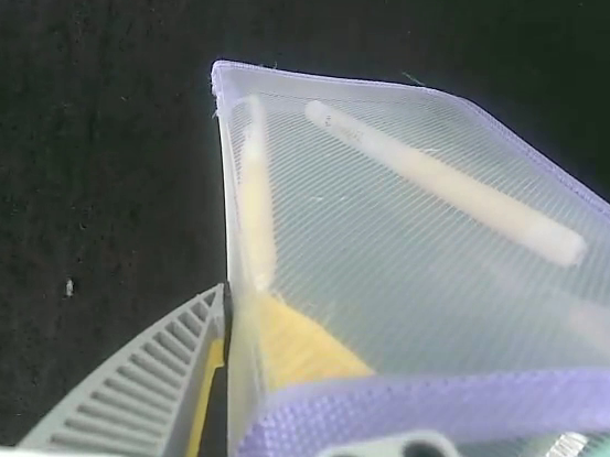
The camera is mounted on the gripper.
From this vantage point, how far off is pixel [210, 260] in centimetres? Format: JSON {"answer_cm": 26.0}
At what distance from the camera does pixel [212, 162] appear in centimetres? Format: JSON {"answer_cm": 25.2}
Work out how far pixel [302, 116] is from the camera's viewpoint. In centimetres, please. Format: JSON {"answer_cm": 24.6}
Depth of pixel [6, 91] from the viewer in centimetres? Format: JSON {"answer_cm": 23.6}
How far does pixel [92, 144] lie from the point of view of this shot in centimetres? Format: JSON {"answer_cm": 24.5}
